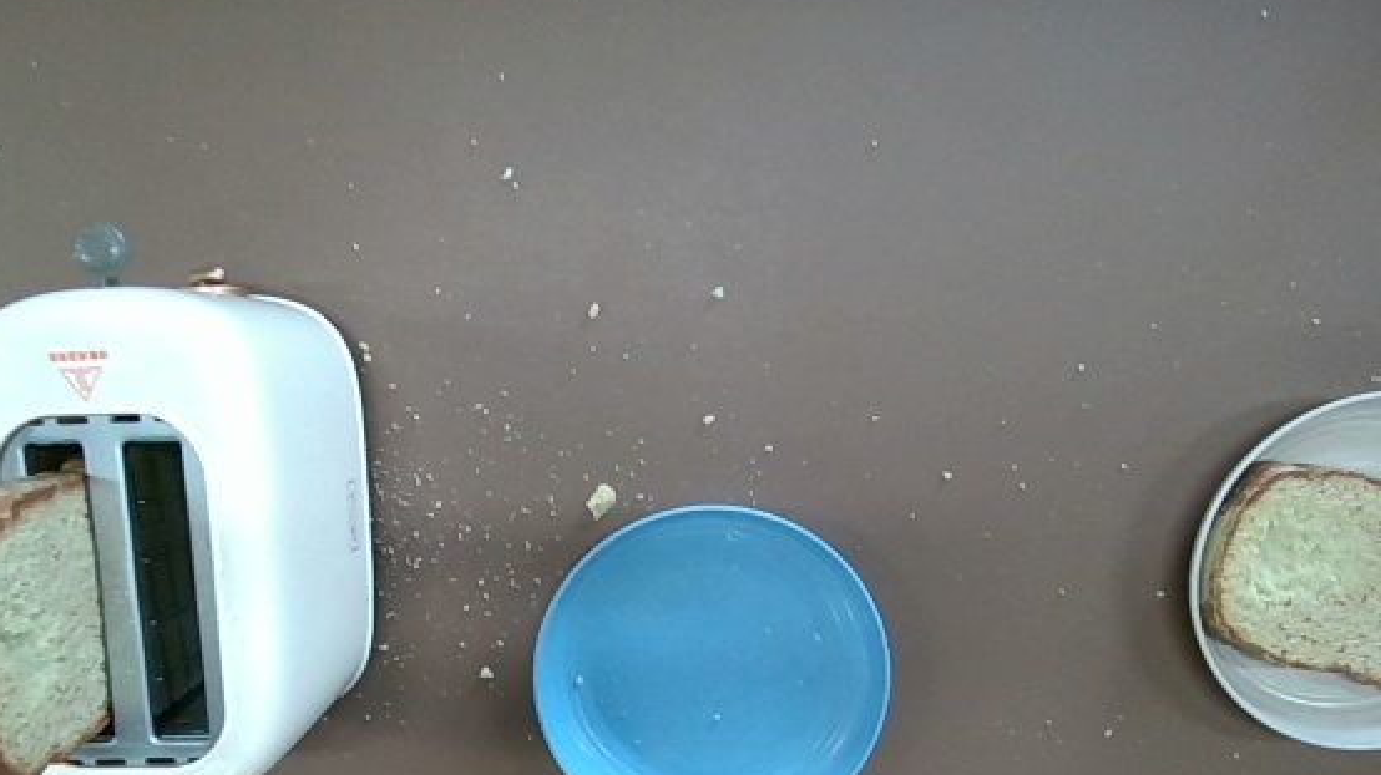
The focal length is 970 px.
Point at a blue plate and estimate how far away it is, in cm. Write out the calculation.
Location: (714, 671)
Edges: (534, 676), (891, 676)
Span in the image = 891 - 534 = 357 px
True span ~ 19.8 cm
Depth = focal length * true span / span in the image = 970 * 19.8 / 357 = 53.8 cm
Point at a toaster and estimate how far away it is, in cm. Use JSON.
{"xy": [262, 502], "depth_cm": 39.7}
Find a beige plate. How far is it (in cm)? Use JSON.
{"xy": [1329, 716], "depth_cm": 53.6}
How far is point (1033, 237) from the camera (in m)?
0.515
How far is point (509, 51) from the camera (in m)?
0.509
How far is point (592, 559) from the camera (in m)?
0.527
